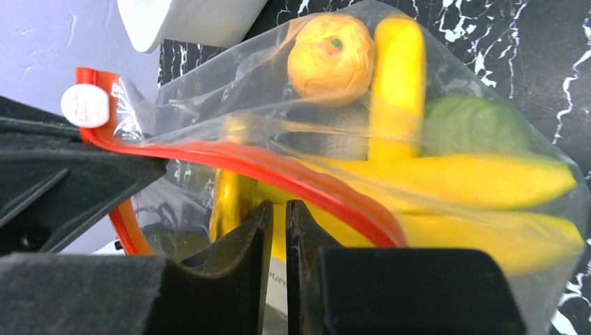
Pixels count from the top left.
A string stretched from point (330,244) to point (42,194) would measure 12 cm.
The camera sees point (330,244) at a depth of 9 cm.
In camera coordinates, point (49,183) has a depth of 12 cm.
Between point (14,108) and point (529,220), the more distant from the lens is point (529,220).
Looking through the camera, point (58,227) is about 14 cm away.
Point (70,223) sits 13 cm from the camera.
